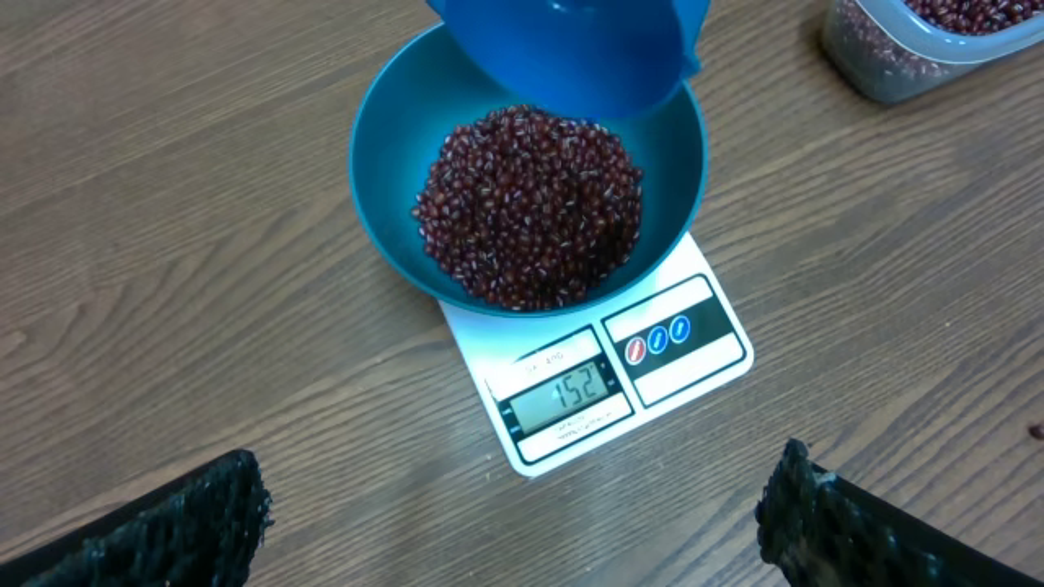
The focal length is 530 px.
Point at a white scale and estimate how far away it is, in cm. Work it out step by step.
Pixel: (581, 374)
Edges: (480, 394), (719, 289)
Apparent span = √((719 − 480)² + (394 − 289)²) = 261 px
Real span ≈ 15.1 cm
Distance = focal length × real span ÷ apparent span = 530 × 15.1 ÷ 261 = 30.7 cm
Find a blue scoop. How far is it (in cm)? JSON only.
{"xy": [592, 57], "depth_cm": 20.2}
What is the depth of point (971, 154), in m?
0.35
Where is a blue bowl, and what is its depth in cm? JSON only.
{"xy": [433, 92], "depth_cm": 29.1}
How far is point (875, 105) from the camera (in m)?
0.36
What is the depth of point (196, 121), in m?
0.38
